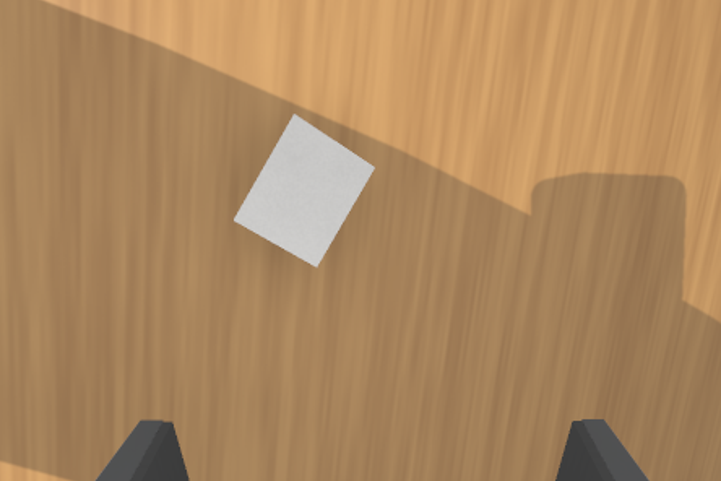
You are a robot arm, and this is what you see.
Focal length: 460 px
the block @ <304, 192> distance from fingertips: 0.065 metres
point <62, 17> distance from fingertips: 0.126 metres
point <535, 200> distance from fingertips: 0.090 metres
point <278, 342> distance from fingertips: 0.044 metres
